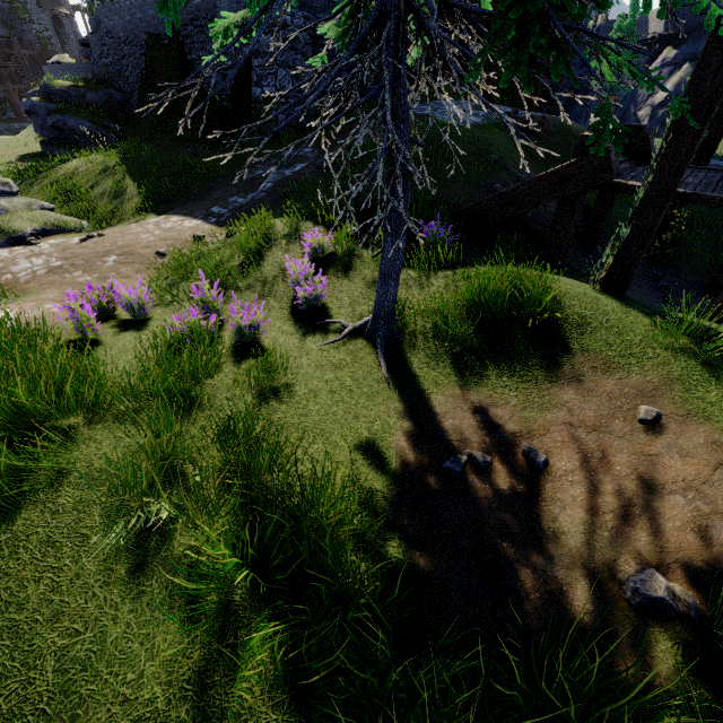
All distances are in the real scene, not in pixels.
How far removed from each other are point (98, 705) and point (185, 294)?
5518 mm

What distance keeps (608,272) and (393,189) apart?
350cm

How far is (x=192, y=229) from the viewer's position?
32.2 ft

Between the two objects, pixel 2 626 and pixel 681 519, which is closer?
pixel 2 626

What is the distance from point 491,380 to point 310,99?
3.48 meters

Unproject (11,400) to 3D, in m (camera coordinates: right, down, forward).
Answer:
(-3.03, 0.34, 3.13)

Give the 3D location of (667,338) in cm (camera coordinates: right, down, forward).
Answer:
(351, -27, 415)

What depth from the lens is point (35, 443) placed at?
3.16 meters

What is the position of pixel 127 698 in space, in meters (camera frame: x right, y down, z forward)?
(-1.30, 1.87, 2.01)

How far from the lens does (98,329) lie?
5078mm

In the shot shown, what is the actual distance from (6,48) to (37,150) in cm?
3250

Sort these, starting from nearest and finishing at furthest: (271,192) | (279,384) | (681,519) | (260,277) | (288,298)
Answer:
1. (681,519)
2. (279,384)
3. (288,298)
4. (260,277)
5. (271,192)

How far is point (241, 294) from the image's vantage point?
6.50 meters

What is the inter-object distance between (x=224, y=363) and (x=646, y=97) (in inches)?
2165

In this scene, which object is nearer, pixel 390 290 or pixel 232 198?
pixel 390 290

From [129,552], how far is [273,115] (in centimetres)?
391

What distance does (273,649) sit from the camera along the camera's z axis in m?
2.17

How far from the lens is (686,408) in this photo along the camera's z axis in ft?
11.6

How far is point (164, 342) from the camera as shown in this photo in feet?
15.7

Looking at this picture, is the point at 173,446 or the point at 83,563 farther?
the point at 173,446

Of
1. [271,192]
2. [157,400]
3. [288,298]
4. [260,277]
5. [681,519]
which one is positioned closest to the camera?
[681,519]

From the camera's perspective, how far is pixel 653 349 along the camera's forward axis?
4066 millimetres

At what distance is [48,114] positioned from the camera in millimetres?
22078
